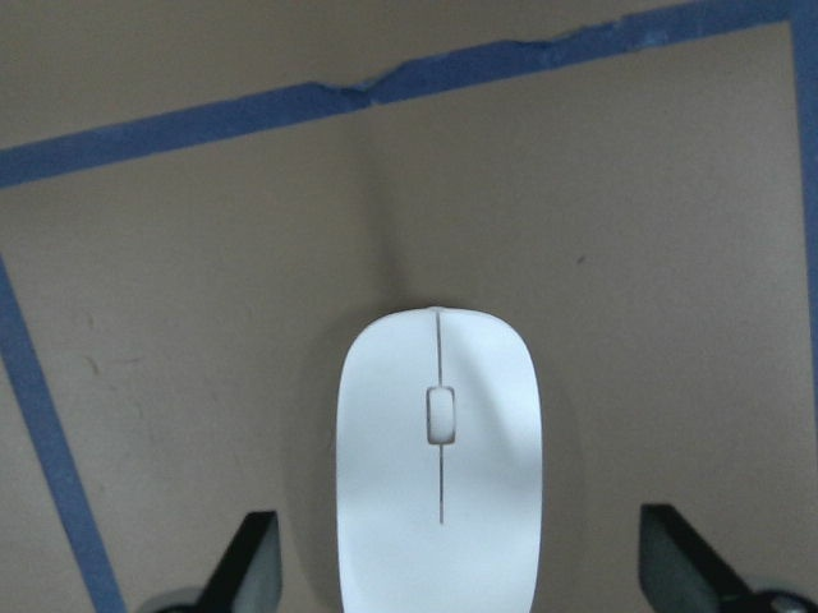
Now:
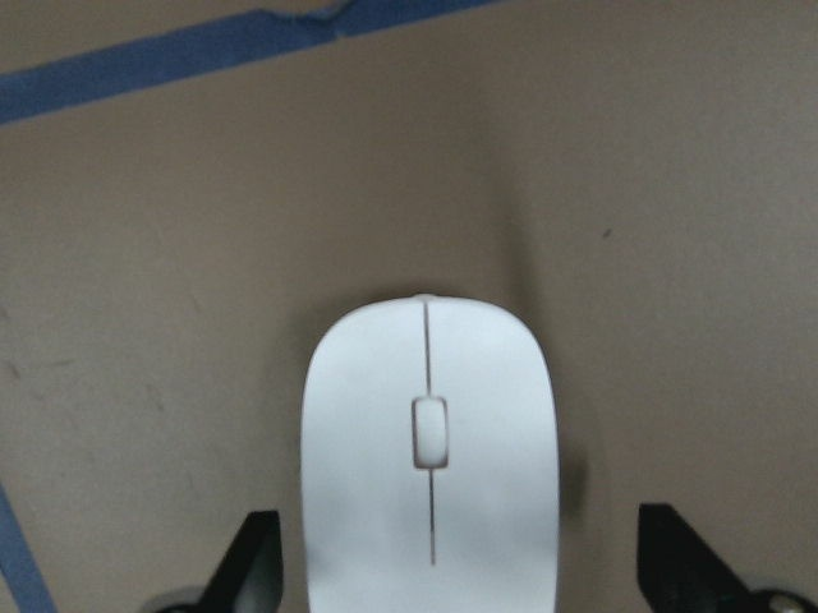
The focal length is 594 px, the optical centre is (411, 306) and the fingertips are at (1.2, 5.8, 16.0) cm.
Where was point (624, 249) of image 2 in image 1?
[594, 273]
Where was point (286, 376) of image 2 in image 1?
[321, 372]
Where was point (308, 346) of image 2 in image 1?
[341, 347]
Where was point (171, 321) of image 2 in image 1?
[228, 326]
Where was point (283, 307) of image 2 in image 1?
[321, 316]
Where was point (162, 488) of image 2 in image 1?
[213, 465]
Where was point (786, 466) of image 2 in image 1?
[727, 451]
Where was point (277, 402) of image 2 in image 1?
[312, 394]
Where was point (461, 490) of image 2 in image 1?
[465, 461]
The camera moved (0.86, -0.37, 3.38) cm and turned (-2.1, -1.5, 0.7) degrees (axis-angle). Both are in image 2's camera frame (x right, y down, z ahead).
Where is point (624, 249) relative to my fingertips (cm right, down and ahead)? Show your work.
Same point in image 1: (594, 273)
Lens distortion: small, but the shift is too small to rely on once the turn is undone
Depth: about 14.1 cm
Right of the camera = (x - centre x) * depth / focal length = (624 - 411) * 14.1 / 594 = 5.1 cm
Down from the camera = (y - centre y) * depth / focal length = (249 - 306) * 14.1 / 594 = -1.4 cm
From the fingertips = (right, down, depth) - fingertips = (5.1, -1.4, 14.1) - (1.2, 5.8, 16.0) = (3.9, -7.2, -1.9) cm
Would closing now pinch that exact spot? no
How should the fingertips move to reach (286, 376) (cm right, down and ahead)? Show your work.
Same point in image 1: (321, 372)
Lens distortion: small
Corrected for the turn = (321, 372) rotated by (2.1, 1.5, -0.7) degrees = (338, 351)
Shift in x = 338 - 286 = 52 px
Pixels from centre = 338 - 411 = -73 px
Depth = (focal length * move right - pixels from centre * move ahead) / shift = (594 * 0.86 - (-73) * 3.38) / 52 = (510.84 - (-246.74)) / 52 = 757.58 / 52 = 14.6 cm
Right of the camera = (x - centre x) * depth / focal length = (286 - 411) * 14.6 / 594 = -3.1 cm
Down from the camera = (y - centre y) * depth / focal length = (376 - 306) * 14.6 / 594 = 1.7 cm
From the fingertips = (right, down, depth) - fingertips = (-3.1, 1.7, 14.6) - (1.2, 5.8, 16.0) = (-4.3, -4.1, -1.4) cm
Would closing now pinch that exact spot? no
